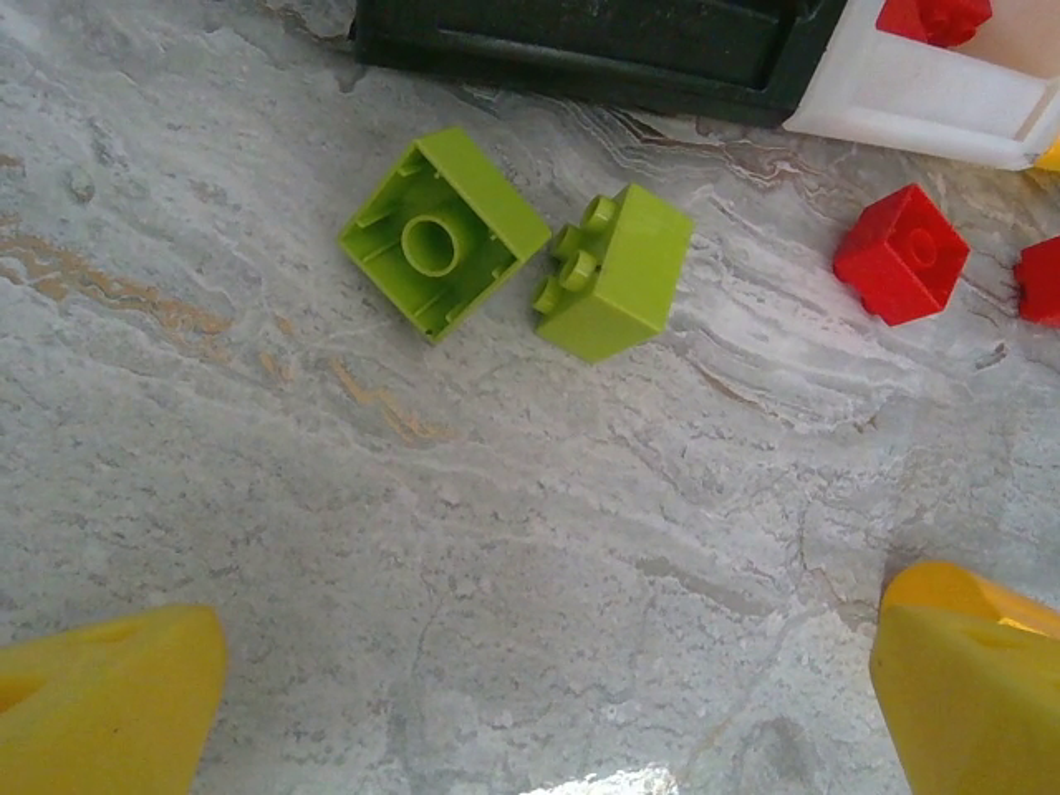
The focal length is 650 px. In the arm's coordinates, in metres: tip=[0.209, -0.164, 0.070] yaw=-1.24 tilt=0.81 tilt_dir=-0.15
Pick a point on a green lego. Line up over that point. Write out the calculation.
Green lego: at (443, 232)
Going straight down, the gripper lands at: (432, 615)
Offset right in the picture: about -0.008 m
Offset up in the picture: about 0.080 m
Picture right, in the arm's axes = (cos(yaw), sin(yaw)) = (cos(-1.24), sin(-1.24)) = (0.325, -0.946)
Picture up, in the arm's axes = (-sin(yaw), cos(yaw)) = (0.946, 0.325)
Move = offset right * picture right + offset up * picture up = -0.008 * (0.325, -0.946) + 0.080 * (0.946, 0.325) = (0.073, 0.034) m
New position = tip + move = (0.209, -0.164) + (0.073, 0.034) = (0.282, -0.130) m
Length of the move = sqrt(0.073^2 + 0.034^2) = 0.081 m
Lined up before moving (within 0.02 m)? 0.081 >= 0.02, so no
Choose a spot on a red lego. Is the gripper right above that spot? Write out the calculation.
Red lego: at (903, 255)
Going straight down, the gripper lands at: (432, 615)
Offset right in the picture: about 0.142 m
Offset up in the picture: about 0.107 m
Picture right, in the arm's axes = (cos(yaw), sin(yaw)) = (cos(-1.24), sin(-1.24)) = (0.325, -0.946)
Picture up, in the arm's axes = (-sin(yaw), cos(yaw)) = (0.946, 0.325)
Move = offset right * picture right + offset up * picture up = 0.142 * (0.325, -0.946) + 0.107 * (0.946, 0.325) = (0.147, -0.100) m
New position = tip + move = (0.209, -0.164) + (0.147, -0.100) = (0.356, -0.264) m
Length of the move = sqrt(0.147^2 + (-0.100)^2) = 0.178 m
Lined up (within 0.02 m)? 0.178 >= 0.02, so no
